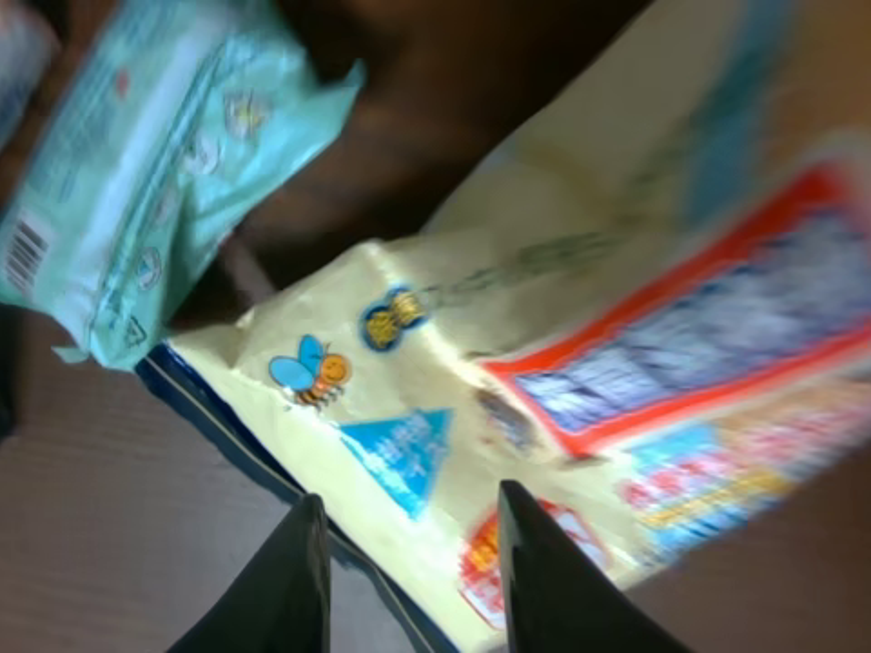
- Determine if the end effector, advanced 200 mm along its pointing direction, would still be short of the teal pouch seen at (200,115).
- No.
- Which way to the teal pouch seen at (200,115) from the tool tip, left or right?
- Left.
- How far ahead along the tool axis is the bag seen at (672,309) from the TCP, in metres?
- Around 0.040 m.
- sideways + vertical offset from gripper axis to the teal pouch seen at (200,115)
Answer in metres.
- Left: 0.047 m and up: 0.058 m.
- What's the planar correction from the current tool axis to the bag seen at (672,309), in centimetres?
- Right: 5.7 cm and up: 2.4 cm.
